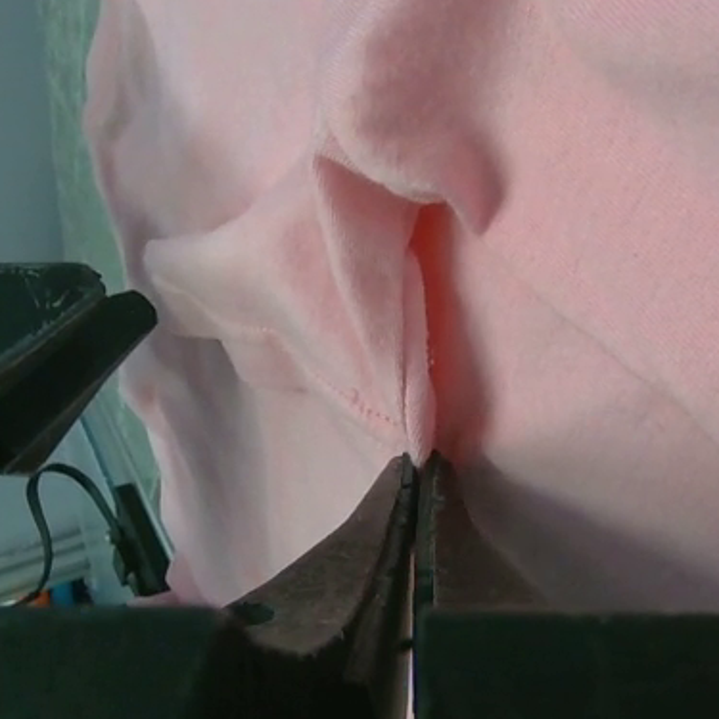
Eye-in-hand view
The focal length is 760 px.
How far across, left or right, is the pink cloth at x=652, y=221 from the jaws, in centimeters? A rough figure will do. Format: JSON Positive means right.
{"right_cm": 3}

